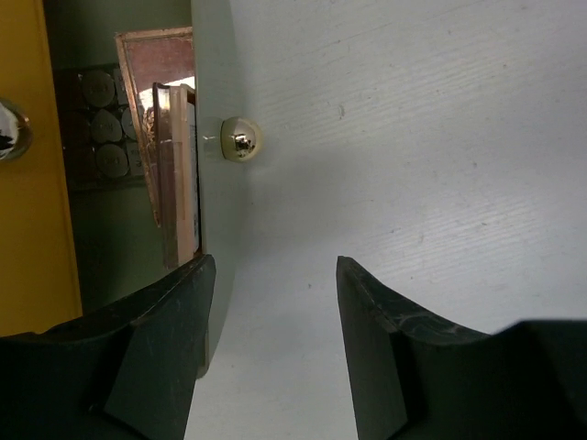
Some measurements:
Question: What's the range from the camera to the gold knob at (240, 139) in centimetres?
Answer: 17.6

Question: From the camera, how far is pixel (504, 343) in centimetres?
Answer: 3.9

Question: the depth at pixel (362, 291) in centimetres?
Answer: 10.1

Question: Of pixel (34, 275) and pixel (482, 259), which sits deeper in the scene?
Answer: pixel (482, 259)

